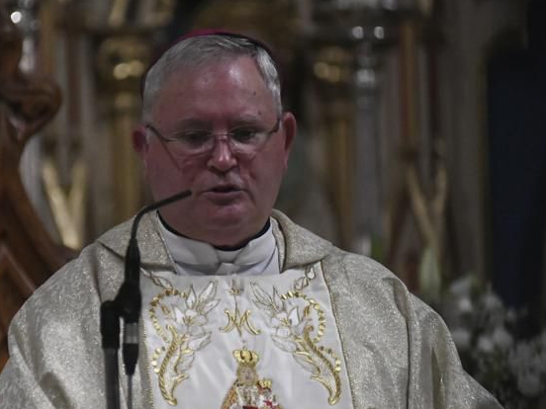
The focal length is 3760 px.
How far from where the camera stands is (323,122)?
13.0 m

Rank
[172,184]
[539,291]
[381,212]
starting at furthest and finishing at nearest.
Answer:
[381,212] > [539,291] > [172,184]

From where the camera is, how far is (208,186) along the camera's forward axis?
22.7ft

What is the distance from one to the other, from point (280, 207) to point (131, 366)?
6881 millimetres

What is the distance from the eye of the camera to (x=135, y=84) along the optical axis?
12.7m

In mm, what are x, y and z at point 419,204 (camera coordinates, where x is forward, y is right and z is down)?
(11976, 468, 2)

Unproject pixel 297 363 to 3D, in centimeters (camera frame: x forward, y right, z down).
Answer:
(713, 5, 30)

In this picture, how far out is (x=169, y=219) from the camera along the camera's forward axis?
7.22m

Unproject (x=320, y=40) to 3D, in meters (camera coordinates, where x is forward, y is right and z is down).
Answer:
(11.97, 0.15, -0.52)

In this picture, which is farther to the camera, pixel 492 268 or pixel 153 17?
pixel 153 17

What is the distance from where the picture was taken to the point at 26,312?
7.04 m

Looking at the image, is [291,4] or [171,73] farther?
[291,4]

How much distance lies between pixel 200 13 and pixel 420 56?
78cm

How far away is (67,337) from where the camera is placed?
22.6 ft

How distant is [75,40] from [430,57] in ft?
3.96

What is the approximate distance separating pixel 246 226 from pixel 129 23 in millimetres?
5592

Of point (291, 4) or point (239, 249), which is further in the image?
point (291, 4)

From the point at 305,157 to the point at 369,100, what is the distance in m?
2.16

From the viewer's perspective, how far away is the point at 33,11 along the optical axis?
9.63 metres

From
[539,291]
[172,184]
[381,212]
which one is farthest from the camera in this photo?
[381,212]

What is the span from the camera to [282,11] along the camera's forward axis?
42.3 feet

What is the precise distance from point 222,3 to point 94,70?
0.51 meters

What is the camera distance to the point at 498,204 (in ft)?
33.5
